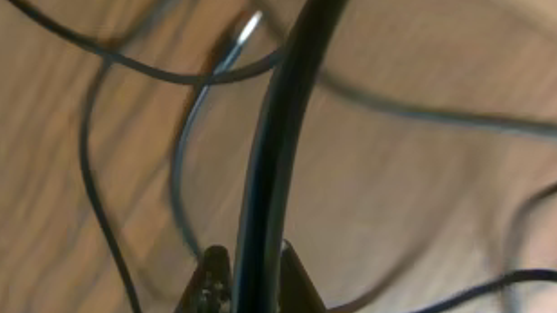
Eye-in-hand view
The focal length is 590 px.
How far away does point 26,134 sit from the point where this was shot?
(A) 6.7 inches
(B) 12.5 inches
(B)
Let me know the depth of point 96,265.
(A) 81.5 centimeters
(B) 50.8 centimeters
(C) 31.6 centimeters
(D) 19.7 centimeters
(C)
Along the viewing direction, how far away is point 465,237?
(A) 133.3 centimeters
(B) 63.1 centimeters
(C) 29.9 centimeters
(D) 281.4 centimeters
(C)
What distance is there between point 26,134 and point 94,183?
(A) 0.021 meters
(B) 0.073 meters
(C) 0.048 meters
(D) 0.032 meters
(C)
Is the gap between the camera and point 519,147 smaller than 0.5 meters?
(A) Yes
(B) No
(A)
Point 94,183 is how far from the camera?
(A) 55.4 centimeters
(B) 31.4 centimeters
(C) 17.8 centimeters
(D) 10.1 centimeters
(B)
